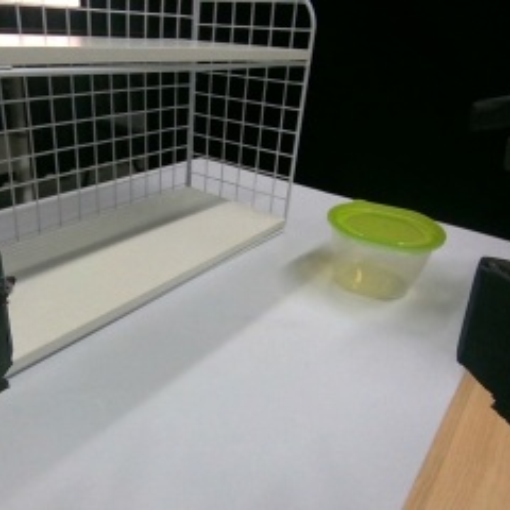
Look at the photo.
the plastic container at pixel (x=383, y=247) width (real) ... 8.1 cm
